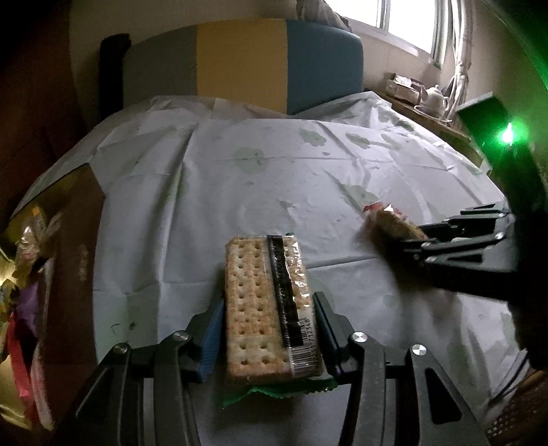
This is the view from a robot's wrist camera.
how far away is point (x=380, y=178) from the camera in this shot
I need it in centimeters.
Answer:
25.6 cm
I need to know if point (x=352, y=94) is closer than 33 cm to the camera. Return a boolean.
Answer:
false
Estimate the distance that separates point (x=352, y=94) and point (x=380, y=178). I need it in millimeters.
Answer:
768 mm
